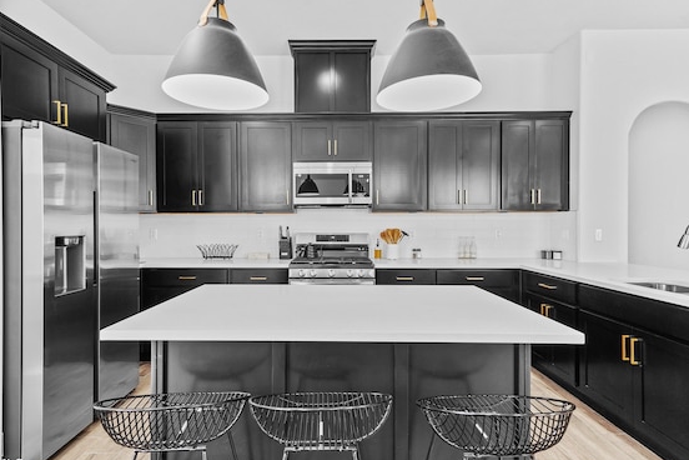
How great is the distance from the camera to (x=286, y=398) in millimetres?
1767

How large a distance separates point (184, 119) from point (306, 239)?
1727 millimetres

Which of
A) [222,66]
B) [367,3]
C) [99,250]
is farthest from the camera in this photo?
[367,3]

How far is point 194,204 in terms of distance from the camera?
442 centimetres

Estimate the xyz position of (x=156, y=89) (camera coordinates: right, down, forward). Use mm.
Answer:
(-1993, -1489, 4654)

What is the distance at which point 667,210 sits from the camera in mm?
4317

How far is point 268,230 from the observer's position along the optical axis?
15.6ft

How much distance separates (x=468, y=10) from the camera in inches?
147

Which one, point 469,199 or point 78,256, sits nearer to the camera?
point 78,256

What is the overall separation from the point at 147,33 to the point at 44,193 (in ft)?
7.89

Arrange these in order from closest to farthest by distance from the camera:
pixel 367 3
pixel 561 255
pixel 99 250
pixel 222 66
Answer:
pixel 222 66 < pixel 99 250 < pixel 367 3 < pixel 561 255

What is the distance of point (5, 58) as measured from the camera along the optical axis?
95.2 inches

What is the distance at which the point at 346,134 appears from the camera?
174 inches

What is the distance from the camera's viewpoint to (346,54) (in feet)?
14.3

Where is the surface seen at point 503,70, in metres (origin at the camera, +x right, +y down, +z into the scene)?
(1.68, -1.69, 4.71)

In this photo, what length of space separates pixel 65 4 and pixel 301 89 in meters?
2.08

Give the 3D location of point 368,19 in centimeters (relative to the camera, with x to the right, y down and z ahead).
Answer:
(21, -184, 386)

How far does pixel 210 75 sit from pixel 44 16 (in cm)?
289

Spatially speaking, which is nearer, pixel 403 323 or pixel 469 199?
pixel 403 323

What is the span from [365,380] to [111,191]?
2259 millimetres

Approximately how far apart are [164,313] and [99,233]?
1.33 metres

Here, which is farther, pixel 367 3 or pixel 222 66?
pixel 367 3

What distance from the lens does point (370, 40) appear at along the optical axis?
4.27m
